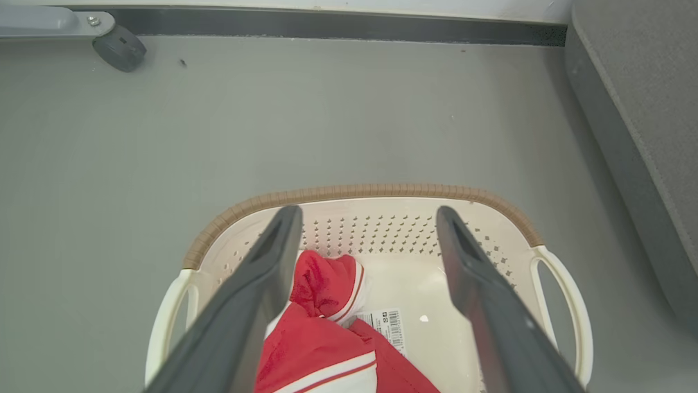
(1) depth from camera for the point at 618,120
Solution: 434 mm
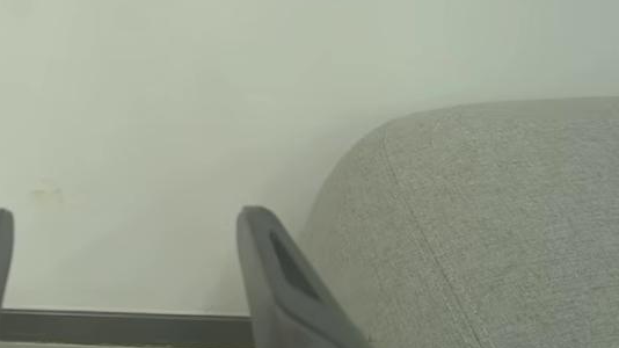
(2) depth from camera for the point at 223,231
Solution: 563 mm
